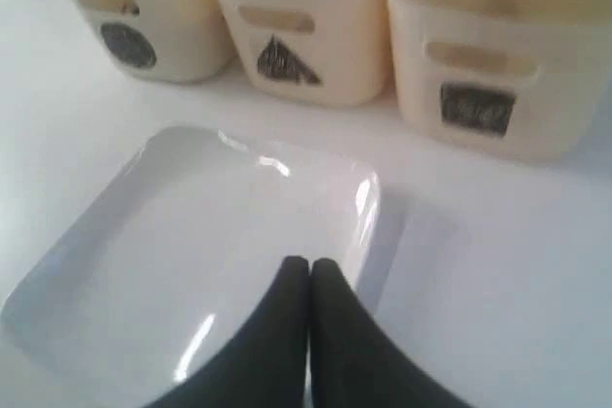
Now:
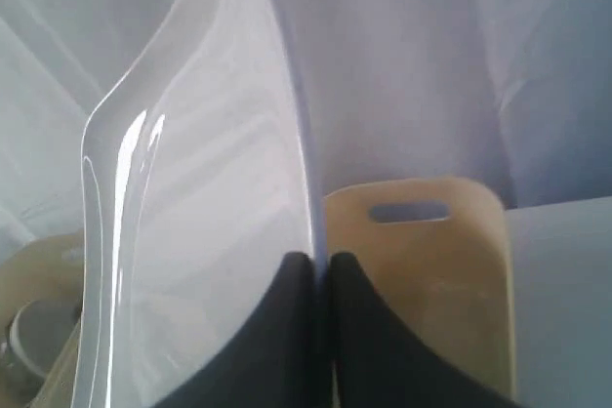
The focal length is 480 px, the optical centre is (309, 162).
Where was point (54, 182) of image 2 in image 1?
out of view
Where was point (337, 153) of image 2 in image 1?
out of view
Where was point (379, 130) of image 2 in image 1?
out of view
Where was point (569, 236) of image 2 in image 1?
out of view
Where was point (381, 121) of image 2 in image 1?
out of view
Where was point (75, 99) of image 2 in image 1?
out of view
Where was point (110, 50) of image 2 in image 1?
out of view
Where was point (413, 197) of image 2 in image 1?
out of view
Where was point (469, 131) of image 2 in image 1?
out of view
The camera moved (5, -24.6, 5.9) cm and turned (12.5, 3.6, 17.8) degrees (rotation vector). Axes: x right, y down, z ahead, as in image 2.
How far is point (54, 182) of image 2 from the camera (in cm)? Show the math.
In image 1: out of view, so can't triangulate
Depth by eye ≈ 74.0 cm
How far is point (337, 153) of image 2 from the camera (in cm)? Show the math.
In image 1: out of view, so can't triangulate
Depth by eye ≈ 60.1 cm
